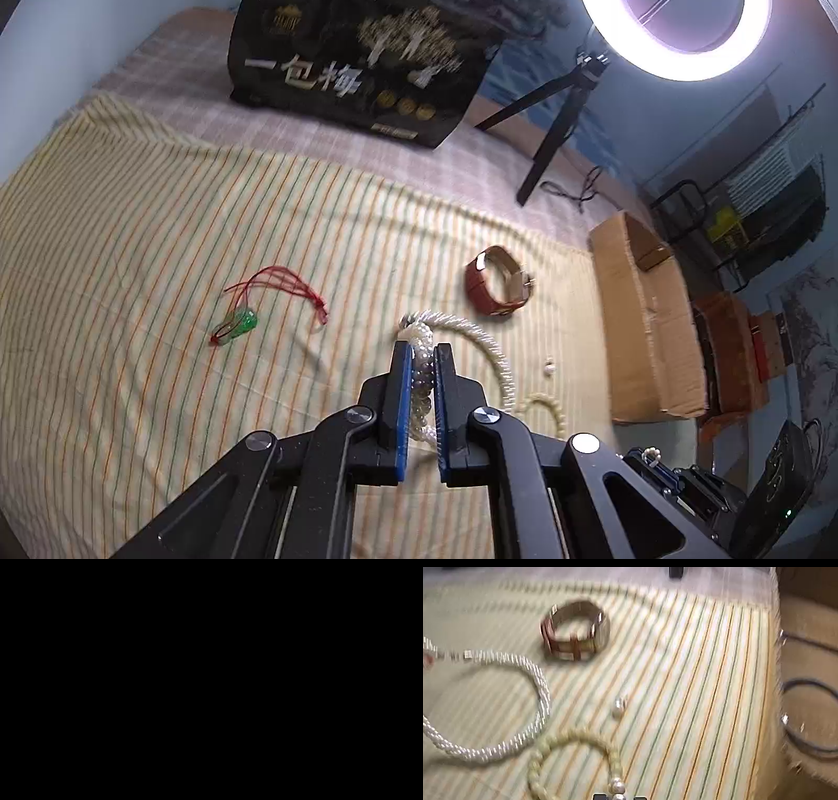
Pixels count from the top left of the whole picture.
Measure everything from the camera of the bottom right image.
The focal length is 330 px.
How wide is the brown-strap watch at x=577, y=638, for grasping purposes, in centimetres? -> I'd estimate 5.7 centimetres.
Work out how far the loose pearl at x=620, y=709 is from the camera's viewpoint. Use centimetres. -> It's 22.4 centimetres away.
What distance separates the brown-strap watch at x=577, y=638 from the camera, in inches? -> About 9.8 inches from the camera.
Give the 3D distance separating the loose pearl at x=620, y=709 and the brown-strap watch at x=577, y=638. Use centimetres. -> Close to 7.0 centimetres.
